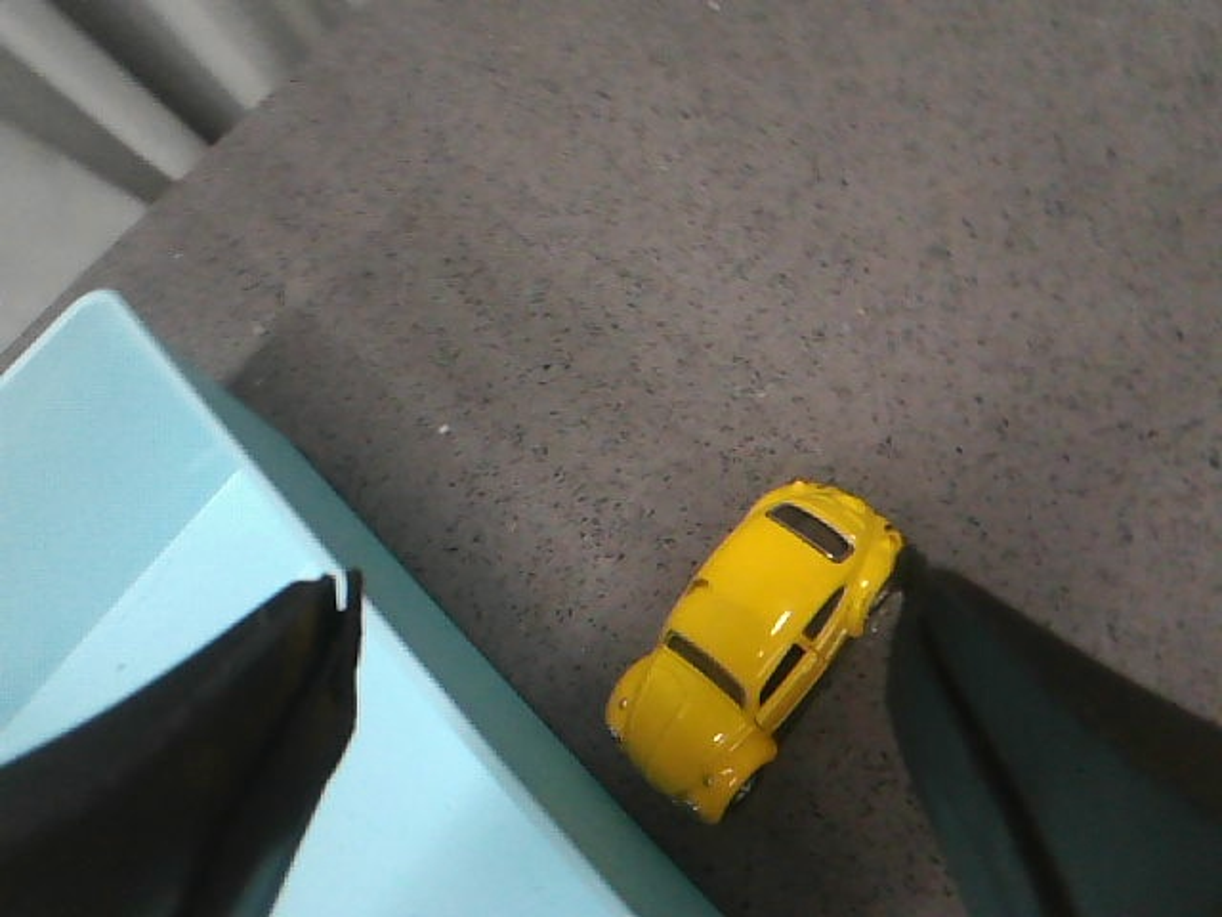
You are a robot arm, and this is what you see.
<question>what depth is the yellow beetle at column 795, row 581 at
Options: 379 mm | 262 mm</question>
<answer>262 mm</answer>
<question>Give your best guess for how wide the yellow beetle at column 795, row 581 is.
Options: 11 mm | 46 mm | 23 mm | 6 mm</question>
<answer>46 mm</answer>
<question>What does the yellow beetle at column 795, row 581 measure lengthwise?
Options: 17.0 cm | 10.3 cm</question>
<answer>10.3 cm</answer>
